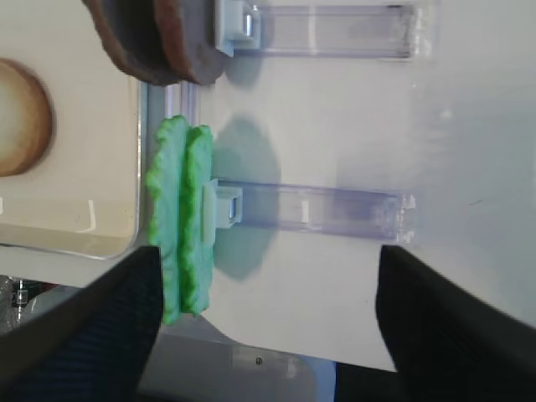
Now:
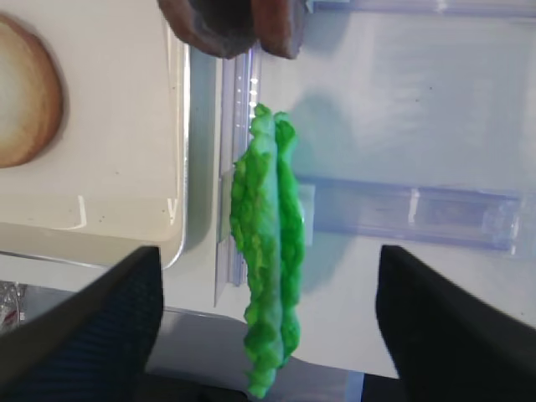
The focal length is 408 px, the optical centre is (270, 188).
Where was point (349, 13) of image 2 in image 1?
[262, 57]
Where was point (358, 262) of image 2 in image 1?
[280, 253]
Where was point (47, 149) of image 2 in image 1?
[38, 163]
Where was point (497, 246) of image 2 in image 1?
[386, 236]
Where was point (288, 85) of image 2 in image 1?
[220, 110]
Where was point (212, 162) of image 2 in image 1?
hidden
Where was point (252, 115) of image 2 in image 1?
hidden
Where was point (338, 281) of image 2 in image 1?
[265, 270]
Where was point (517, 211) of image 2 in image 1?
[400, 207]
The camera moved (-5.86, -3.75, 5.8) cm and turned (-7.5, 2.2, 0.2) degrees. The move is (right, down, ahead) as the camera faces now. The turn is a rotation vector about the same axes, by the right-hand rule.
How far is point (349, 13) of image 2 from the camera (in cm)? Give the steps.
In image 1: (262, 57)
Lens distortion: small
Corrected for the turn = (262, 57) rotated by (7.5, -2.2, -0.2) degrees = (245, -5)
Disparity in x = 245 − 349 = -104 px
Pixels from centre = 245 − 270 = -25 px
Depth = (focal length × move right − pixels from centre × move ahead) ÷ disparity = (408 × (-5.86) − (-25) × 5.8) ÷ (-104) = (-2390.88 − (-145)) ÷ (-104) = -2245.88 ÷ (-104) = 21.6 cm
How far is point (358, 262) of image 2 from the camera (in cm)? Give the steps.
In image 1: (280, 253)
Lens distortion: small
Corrected for the turn = (280, 253) rotated by (7.5, -2.2, -0.2) degrees = (264, 199)
Disparity in x = 264 − 358 = -94 px
Pixels from centre = 264 − 270 = -6 px
Depth = (focal length × move right − pixels from centre × move ahead) ÷ disparity = (408 × (-5.86) − (-6) × 5.8) ÷ (-94) = (-2390.88 − (-34.8)) ÷ (-94) = -2356.08 ÷ (-94) = 25.1 cm
